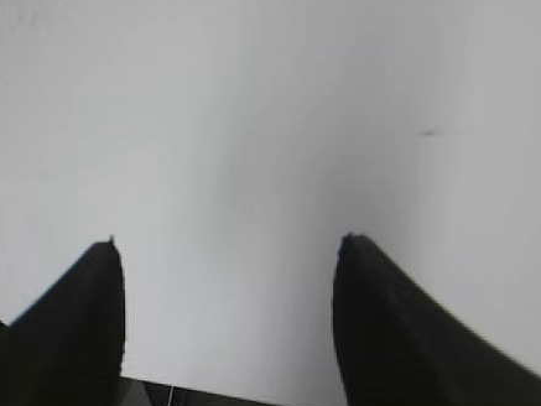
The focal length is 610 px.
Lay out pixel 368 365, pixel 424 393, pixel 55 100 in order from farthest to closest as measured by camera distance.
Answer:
pixel 55 100, pixel 368 365, pixel 424 393

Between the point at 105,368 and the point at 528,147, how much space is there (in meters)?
0.342

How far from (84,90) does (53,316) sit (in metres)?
0.302

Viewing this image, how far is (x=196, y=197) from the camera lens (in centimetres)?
37.2

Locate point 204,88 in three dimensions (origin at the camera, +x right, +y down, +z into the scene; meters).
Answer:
(-0.040, -0.071, 0.370)

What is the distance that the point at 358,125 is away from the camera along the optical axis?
0.376 metres

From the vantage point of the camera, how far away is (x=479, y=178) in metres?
0.382

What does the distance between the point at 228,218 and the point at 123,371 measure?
113 millimetres

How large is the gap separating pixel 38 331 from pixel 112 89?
30.2 cm

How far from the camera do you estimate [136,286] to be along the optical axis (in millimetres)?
372

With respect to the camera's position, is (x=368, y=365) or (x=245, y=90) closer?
(x=368, y=365)

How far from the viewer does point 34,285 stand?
0.368 m

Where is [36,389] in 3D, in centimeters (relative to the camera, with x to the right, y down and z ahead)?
(-2.7, 2.1, 7.1)

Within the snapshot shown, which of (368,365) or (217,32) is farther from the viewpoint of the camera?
(217,32)

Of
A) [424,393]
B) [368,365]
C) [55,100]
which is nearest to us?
[424,393]

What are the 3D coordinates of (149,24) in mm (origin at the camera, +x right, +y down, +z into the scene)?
(-75, -110, 366)

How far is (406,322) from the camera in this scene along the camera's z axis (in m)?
0.090

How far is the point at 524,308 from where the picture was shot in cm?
38.7

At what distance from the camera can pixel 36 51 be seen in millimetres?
362

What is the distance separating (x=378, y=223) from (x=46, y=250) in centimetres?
20.4

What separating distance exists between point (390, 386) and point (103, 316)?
46 mm

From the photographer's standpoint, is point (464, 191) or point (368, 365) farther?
point (464, 191)

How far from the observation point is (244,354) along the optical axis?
37.8 cm
